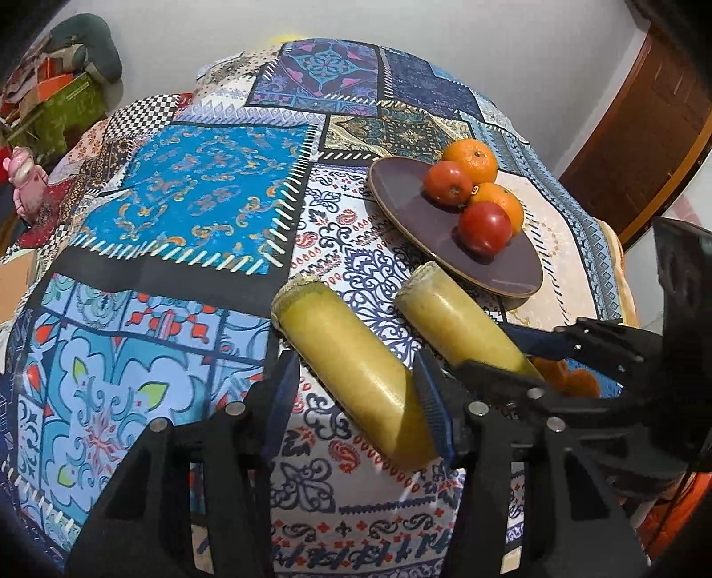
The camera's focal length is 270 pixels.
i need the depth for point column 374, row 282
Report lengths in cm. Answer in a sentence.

The z-distance from the camera to point column 374, row 282 is 18.0 centimetres.

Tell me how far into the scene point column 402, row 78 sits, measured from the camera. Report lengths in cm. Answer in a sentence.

In this image, the depth of point column 402, row 78 is roughly 39.8 centimetres.

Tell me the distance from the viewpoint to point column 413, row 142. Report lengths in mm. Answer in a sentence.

In this image, the depth of point column 413, row 142 is roughly 337 millimetres.

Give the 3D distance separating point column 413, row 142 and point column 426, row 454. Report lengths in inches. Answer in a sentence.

The segment joining point column 413, row 142 and point column 426, row 454 has a length of 14.4 inches.

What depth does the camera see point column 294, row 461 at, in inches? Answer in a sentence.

The distance from the camera to point column 294, row 461 is 4.1 inches.

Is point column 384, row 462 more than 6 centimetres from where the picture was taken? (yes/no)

yes

